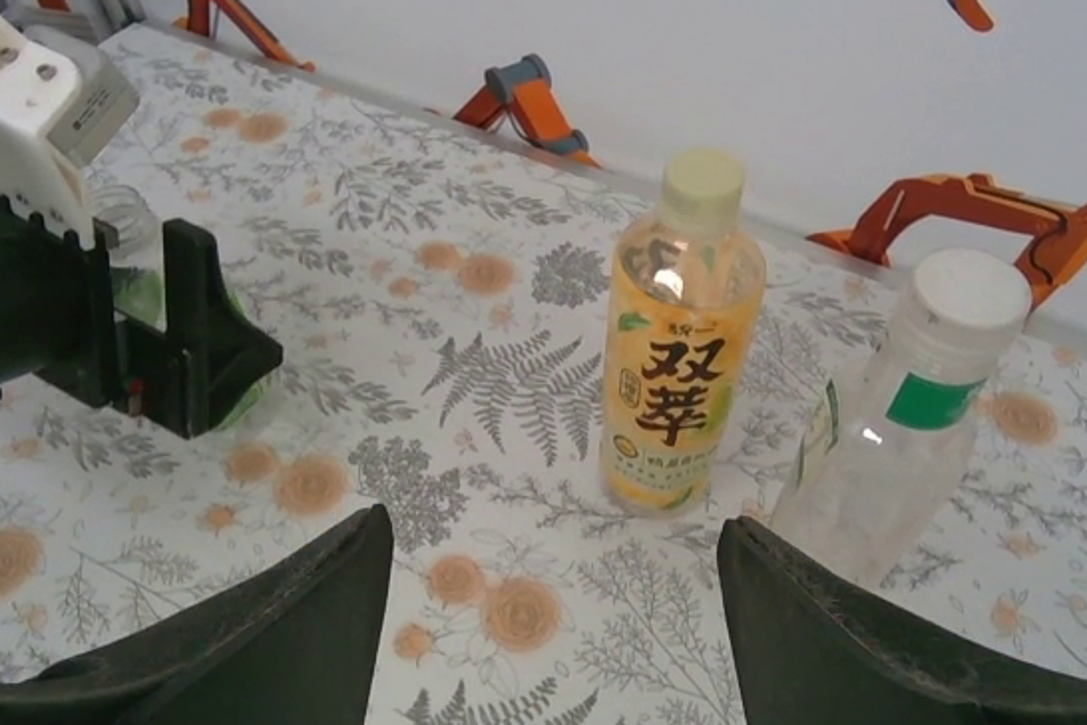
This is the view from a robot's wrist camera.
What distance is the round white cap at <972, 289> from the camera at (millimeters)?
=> Around 260mm
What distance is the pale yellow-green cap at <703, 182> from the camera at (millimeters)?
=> Around 279mm
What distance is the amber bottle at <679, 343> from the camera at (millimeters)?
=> Around 316mm
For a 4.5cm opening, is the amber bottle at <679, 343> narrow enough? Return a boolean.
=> False
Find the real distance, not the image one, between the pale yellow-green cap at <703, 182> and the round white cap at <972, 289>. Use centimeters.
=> Around 9.8cm
